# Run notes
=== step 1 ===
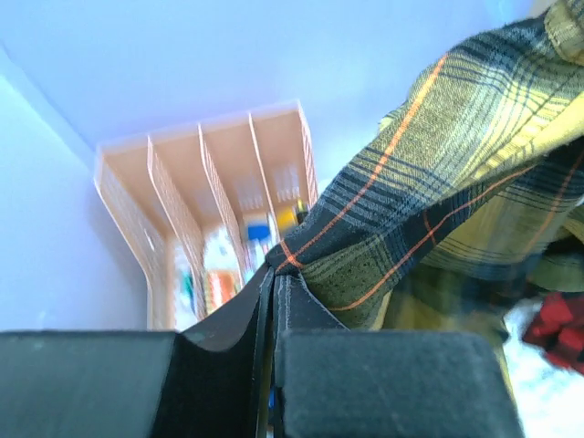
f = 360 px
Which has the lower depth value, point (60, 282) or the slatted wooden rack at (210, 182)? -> point (60, 282)
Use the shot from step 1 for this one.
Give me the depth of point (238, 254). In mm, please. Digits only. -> 651
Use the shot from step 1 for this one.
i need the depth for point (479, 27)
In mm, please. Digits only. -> 602
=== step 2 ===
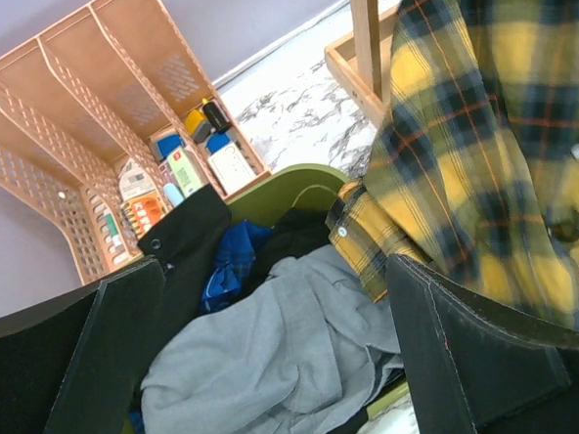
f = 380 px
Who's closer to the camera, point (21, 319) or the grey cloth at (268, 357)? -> point (21, 319)
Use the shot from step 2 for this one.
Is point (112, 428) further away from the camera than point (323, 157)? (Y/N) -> N
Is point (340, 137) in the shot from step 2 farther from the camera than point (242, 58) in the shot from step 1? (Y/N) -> Y
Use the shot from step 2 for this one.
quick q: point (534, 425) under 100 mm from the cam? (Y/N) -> Y
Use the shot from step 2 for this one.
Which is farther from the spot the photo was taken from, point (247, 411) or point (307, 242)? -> point (307, 242)
